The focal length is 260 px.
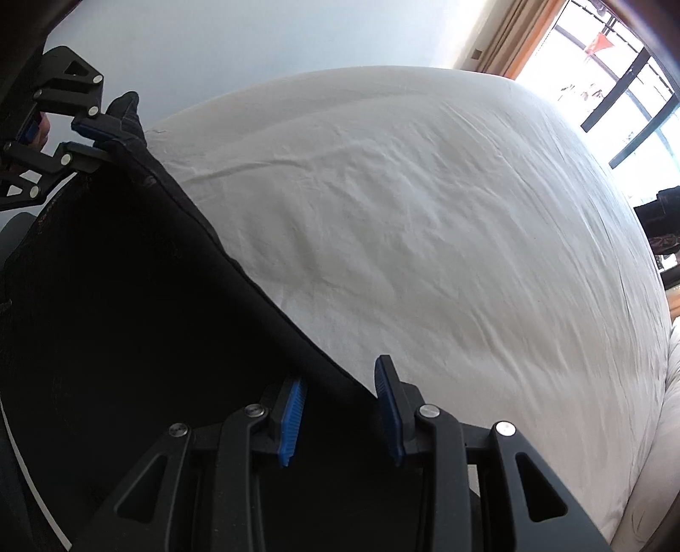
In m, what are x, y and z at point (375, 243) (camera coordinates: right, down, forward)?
(0.027, -0.041, 0.208)

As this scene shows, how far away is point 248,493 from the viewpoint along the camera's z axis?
0.045m

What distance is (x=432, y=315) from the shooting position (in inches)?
7.89

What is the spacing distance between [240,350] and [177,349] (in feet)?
0.164

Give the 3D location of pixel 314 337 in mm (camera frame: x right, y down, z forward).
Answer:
(-19, 31, 182)

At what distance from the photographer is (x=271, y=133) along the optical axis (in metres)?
0.227

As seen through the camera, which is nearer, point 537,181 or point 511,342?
point 511,342

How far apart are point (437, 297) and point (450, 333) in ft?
0.104

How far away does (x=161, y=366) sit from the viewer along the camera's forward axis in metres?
0.150

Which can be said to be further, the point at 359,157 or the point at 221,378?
the point at 359,157

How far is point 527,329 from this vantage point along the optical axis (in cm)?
21.3

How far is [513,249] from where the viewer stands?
9.27 inches

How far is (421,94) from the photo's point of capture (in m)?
0.284

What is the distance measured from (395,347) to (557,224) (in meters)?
0.313

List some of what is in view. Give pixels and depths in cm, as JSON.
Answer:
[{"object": "pants", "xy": [127, 297], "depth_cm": 15.7}]

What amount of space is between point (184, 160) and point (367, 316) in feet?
0.771

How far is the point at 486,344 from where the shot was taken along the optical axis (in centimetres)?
20.2

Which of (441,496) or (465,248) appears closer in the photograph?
(441,496)
